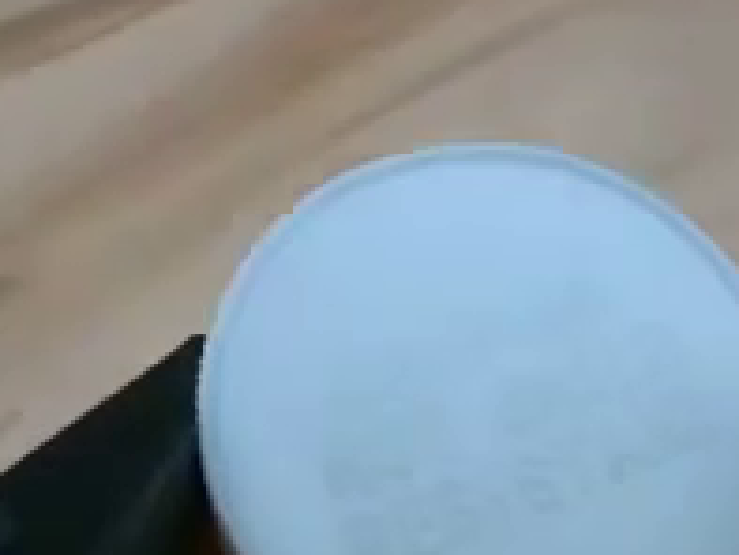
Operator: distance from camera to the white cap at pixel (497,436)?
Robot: approximately 8.5 cm
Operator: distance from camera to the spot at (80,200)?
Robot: approximately 29.2 cm
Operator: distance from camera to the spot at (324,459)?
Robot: approximately 8.5 cm
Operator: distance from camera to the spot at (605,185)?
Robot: approximately 9.5 cm
